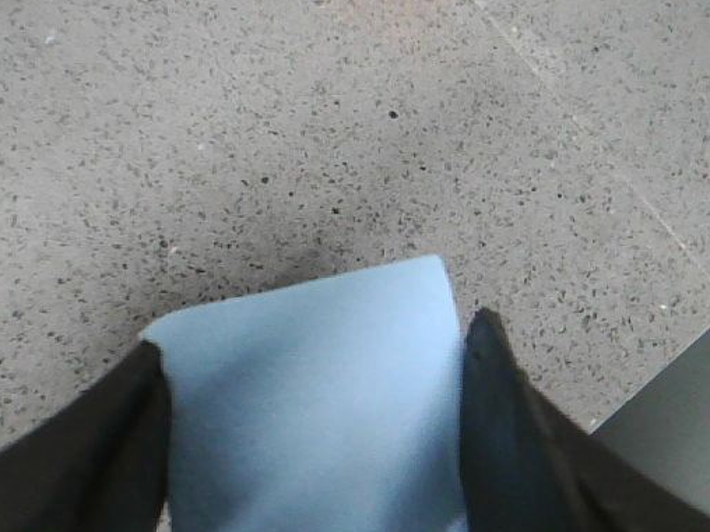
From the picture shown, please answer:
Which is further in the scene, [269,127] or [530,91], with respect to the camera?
[530,91]

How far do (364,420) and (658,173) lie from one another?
220mm

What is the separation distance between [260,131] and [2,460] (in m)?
0.201

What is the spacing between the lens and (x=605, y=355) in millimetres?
267

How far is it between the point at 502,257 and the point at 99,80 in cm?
17.0

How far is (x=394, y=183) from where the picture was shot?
0.269 m

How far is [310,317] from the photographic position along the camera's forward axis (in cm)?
12.0

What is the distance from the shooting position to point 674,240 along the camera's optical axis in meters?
0.282

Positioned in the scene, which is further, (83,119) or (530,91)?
(530,91)

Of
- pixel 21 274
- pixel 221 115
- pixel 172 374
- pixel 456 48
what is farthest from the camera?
pixel 456 48

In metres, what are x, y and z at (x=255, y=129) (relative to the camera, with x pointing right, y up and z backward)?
(-0.039, 0.053, -0.265)

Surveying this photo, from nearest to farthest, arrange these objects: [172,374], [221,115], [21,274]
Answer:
[172,374] < [21,274] < [221,115]

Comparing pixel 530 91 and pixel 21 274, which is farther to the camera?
pixel 530 91

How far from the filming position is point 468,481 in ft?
0.377

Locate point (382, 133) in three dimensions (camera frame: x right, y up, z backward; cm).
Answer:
(1.1, 5.3, -27.3)

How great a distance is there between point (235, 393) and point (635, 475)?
0.202ft

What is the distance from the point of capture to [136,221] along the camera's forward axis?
250mm

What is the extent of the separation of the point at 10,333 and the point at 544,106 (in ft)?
0.730

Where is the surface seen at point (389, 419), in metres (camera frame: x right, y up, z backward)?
(0.006, -0.026, -0.118)

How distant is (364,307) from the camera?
4.83 inches

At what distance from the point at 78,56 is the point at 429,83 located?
0.139 meters

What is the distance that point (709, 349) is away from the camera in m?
0.283

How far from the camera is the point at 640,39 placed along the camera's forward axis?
30.1cm
